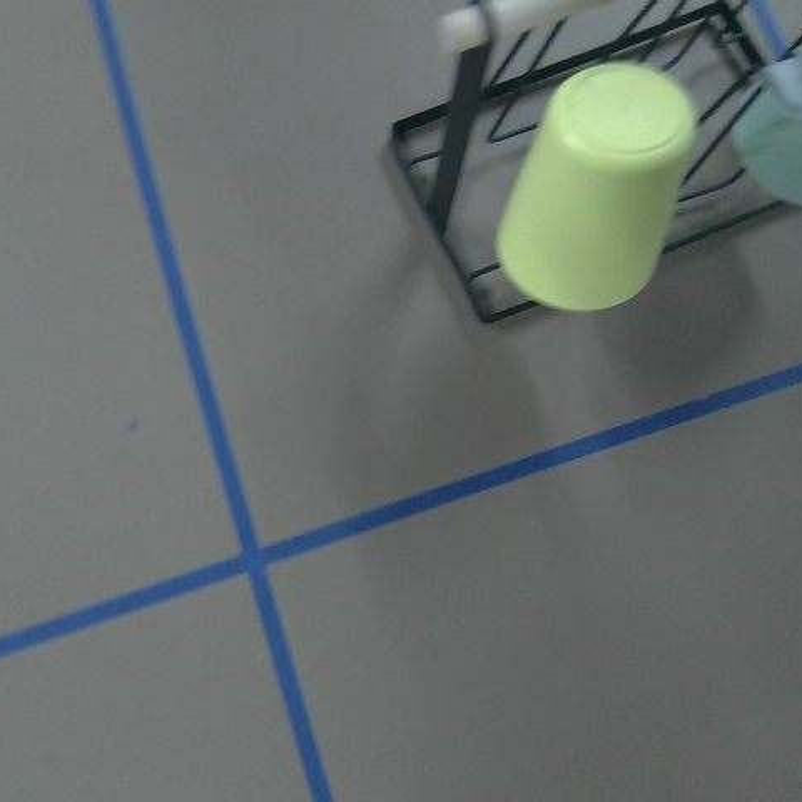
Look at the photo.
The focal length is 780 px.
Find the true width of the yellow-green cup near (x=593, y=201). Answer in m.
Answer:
Roughly 0.063 m.
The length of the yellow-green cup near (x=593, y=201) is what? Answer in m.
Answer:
I'd guess 0.103 m.
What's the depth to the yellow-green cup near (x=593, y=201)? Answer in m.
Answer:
Roughly 0.303 m from the viewpoint.
